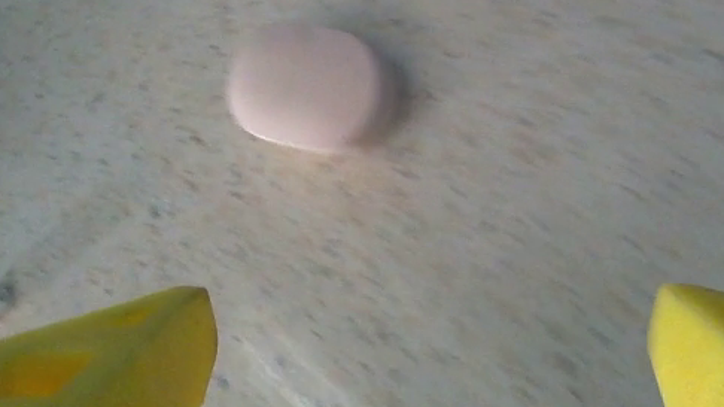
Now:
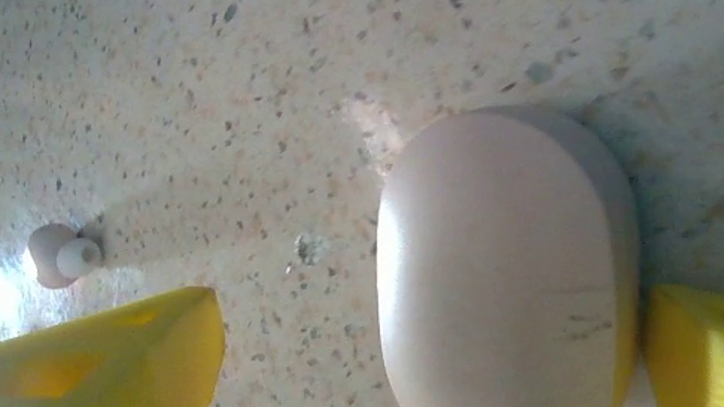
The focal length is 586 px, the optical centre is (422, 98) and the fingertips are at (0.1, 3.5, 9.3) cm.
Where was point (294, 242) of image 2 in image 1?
[148, 208]
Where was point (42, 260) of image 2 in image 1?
out of view
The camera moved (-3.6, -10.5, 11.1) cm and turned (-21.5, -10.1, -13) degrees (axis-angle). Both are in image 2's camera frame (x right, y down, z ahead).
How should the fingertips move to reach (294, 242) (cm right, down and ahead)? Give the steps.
Same point in image 1: (148, 208)
Lens distortion: small
Corrected for the turn = (148, 208) rotated by (21.5, 10.1, 13) degrees = (270, -64)
Shift in y = -64 − 242 = -306 px
Pixels from centre = -64 − 98 = -162 px
Depth = (focal length × move down − pixels from centre × move ahead) ÷ shift = (586 × (-10.5) − (-162) × 11.1) ÷ (-306) = (-6153 − (-1798.2)) ÷ (-306) = -4354.8 ÷ (-306) = 14.2 cm
Right of the camera = (x − centre x) × depth ÷ focal length = (294 − 422) × 14.2 ÷ 586 = -3.1 cm
Down from the camera = (y − centre y) × depth ÷ focal length = (242 − 98) × 14.2 ÷ 586 = 3.5 cm
From the fingertips = (right, down, depth) − fingertips = (-3.1, 3.5, 14.2) − (0.1, 3.5, 9.3) = (-3.2, 0.0, 4.9) cm
Between the fingers? no
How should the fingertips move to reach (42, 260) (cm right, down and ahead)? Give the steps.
Same point in image 1: out of view, so can't triangulate
Depth by eye ≈ 18.5 cm
Right of the camera ≈ -12.2 cm
Down from the camera ≈ 5.2 cm
From the fingertips = (right, down, depth) − fingertips = (-12.2, 5.2, 18.5) − (0.1, 3.5, 9.3) = (-12.3, 1.7, 9.2) cm
Between the fingers? no
